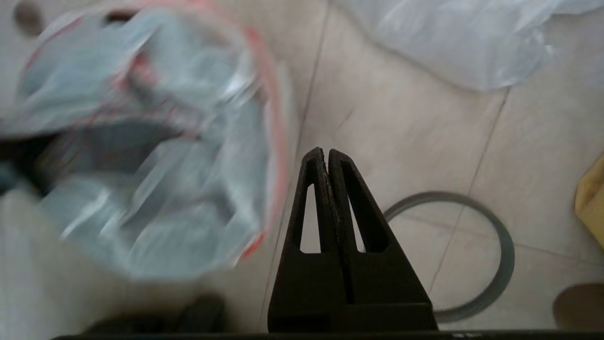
- How much farther away does point (40,219) sit than point (89,43)? Roughly is fine.
- Roughly 40 cm
- How far away from the viewer does point (525,49) sit? Roughly is fine.
- Roughly 39 cm
- Is point (507,104) further back in the scene than point (82,220)? Reply YES or NO.
- YES
